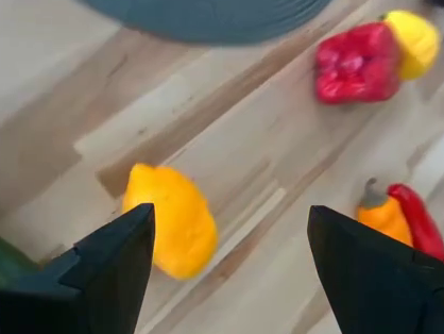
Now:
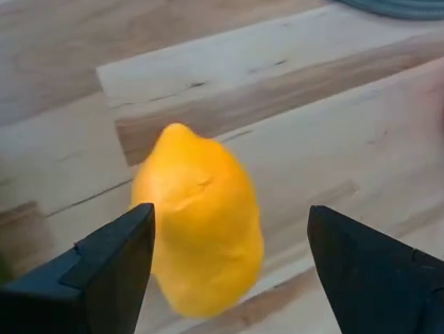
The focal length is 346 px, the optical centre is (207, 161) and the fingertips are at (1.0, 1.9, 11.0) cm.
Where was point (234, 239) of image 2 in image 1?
[193, 224]
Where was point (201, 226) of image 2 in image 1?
[173, 222]
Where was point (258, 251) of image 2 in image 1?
[211, 227]
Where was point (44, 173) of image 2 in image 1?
[60, 223]
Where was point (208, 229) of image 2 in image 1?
[178, 223]
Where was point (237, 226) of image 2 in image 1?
[192, 216]
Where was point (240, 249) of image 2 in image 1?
[199, 228]
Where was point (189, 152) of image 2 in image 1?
[150, 180]
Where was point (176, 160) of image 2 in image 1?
[144, 187]
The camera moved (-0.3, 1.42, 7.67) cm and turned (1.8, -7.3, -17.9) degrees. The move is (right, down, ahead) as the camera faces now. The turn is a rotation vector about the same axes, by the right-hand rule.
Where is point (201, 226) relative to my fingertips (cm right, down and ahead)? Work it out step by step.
Match in image 1: (173, 222)
Lens distortion: small
With the camera's turn undone = (173, 222) rotated by (-1.8, 7.3, 17.9) degrees = (198, 226)
Disparity in x = 198 - 201 = -3 px, too small to triangulate
Depth by eye ≈ 12.0 cm
Right of the camera = (x - centre x) · depth / focal length = (201 - 207) · 12.0 / 346 = -0.2 cm
Down from the camera = (y - centre y) · depth / focal length = (226 - 161) · 12.0 / 346 = 2.3 cm
Offset = (right, down, depth) - fingertips = (-0.2, 2.3, 12.0) - (1.0, 1.9, 11.0) = (-1.2, 0.4, 1.0) cm
Would the fingertips close on that exact spot? maybe
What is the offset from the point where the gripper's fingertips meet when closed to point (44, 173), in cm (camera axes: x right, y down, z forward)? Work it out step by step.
Match in image 1: (60, 223)
Lens distortion: small
With the camera's turn undone = (60, 223) rotated by (-1.8, 7.3, 17.9) degrees = (96, 191)
Disparity in x = 96 - 44 = 52 px
Pixels from centre = 96 - 207 = -111 px
Depth = (focal length · move right - pixels from centre · move ahead) / disparity = (346 · (-0.3) - (-111) · 7.67) / 52 = (-103.8 - (-851.37)) / 52 = 747.57 / 52 = 14.4 cm
Right of the camera = (x - centre x) · depth / focal length = (44 - 207) · 14.4 / 346 = -6.8 cm
Down from the camera = (y - centre y) · depth / focal length = (173 - 161) · 14.4 / 346 = 0.5 cm
Offset = (right, down, depth) - fingertips = (-6.8, 0.5, 14.4) - (1.0, 1.9, 11.0) = (-7.8, -1.4, 3.4) cm
Would the fingertips close on that exact spot? no
